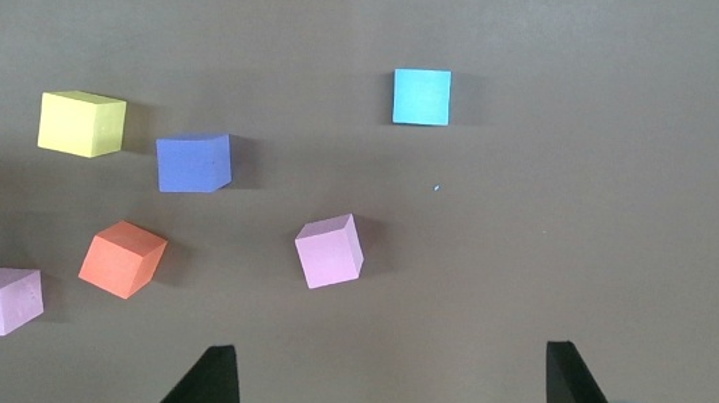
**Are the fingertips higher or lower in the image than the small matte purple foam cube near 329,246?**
lower

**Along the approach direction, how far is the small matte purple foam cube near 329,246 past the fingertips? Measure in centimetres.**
42.1

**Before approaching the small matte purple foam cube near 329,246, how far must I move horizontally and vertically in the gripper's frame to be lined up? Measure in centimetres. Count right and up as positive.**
(-9.5, -8.5)

